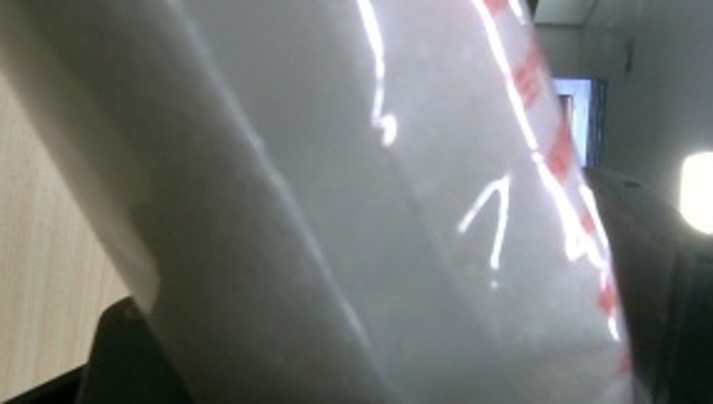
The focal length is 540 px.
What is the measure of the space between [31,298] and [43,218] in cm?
3.2

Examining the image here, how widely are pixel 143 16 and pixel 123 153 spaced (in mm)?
13

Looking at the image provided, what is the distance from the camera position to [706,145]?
276.2 cm

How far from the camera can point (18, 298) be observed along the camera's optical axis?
222mm

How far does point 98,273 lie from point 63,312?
26mm

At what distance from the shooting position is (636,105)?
325.1 centimetres

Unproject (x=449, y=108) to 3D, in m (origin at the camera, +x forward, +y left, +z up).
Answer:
(0.055, -0.010, 0.010)

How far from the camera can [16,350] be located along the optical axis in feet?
0.736

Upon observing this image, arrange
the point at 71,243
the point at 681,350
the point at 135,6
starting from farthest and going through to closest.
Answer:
the point at 71,243 > the point at 681,350 > the point at 135,6

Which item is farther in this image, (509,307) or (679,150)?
(679,150)

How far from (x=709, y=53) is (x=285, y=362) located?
3.341 m

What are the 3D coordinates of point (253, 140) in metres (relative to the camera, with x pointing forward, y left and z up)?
(0.051, 0.009, 0.006)

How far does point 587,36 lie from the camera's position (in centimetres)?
345.2

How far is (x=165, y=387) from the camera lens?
0.213ft

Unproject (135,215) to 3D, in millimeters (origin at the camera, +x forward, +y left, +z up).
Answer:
(55, 22, -1)

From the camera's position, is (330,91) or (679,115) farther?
(679,115)

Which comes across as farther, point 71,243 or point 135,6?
point 71,243

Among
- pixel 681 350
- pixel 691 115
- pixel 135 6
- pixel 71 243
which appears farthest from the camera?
pixel 691 115

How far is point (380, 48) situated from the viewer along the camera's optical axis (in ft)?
0.168

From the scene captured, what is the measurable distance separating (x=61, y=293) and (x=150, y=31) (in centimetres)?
23.3

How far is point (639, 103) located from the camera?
127.07 inches

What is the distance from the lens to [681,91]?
2.900 m
